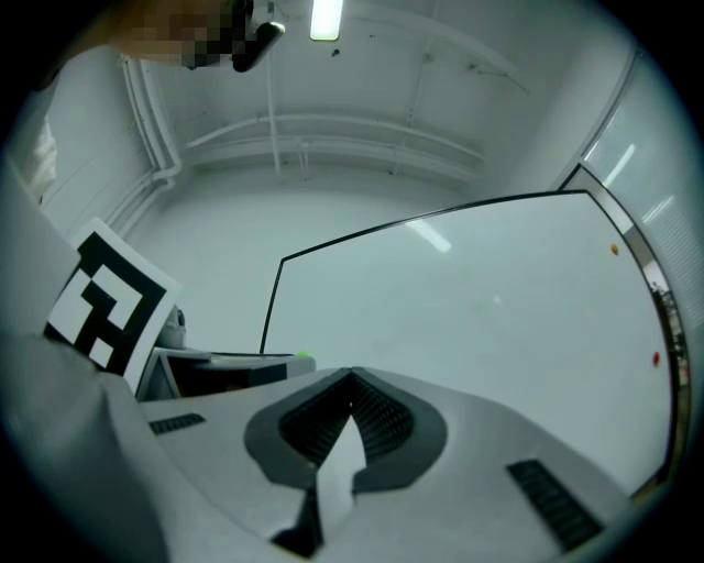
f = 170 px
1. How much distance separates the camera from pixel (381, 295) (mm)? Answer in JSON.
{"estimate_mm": 396}
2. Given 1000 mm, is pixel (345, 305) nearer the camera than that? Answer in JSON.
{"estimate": true}
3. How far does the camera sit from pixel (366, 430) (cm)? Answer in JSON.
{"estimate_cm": 7.9}
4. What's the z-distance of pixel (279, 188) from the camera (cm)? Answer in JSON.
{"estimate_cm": 141.8}
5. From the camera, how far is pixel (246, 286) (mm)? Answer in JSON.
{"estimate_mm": 987}
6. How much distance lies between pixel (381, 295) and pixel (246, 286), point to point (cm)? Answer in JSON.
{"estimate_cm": 96.9}
